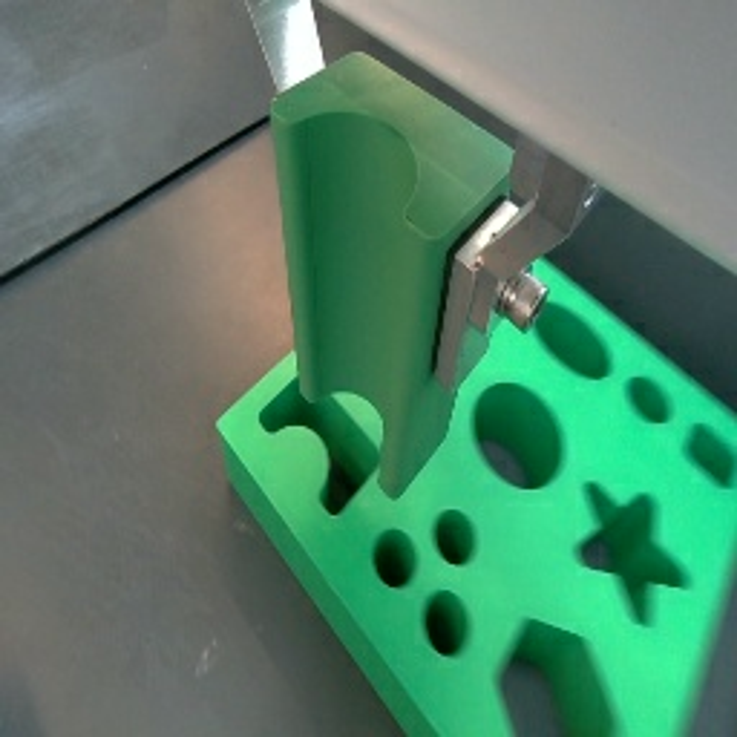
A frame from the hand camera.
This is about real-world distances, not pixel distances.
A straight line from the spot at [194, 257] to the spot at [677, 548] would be 35 cm long.
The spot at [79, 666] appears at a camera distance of 23 cm.
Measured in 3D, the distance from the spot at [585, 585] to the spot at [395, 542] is 9 cm.
